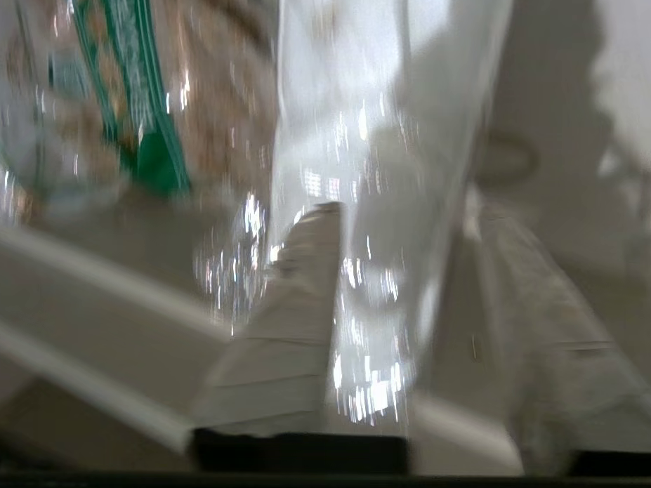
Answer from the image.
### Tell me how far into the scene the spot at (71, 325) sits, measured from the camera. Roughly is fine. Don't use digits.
twenty-seven centimetres

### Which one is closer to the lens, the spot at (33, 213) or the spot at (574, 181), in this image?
the spot at (574, 181)

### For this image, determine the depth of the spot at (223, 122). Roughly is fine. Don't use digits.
twenty-nine centimetres

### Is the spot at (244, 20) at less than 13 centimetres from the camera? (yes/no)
no

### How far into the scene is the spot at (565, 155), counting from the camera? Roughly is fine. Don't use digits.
twenty-five centimetres

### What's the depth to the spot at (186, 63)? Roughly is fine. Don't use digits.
twenty-eight centimetres

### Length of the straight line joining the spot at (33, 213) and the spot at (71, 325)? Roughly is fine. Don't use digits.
eleven centimetres

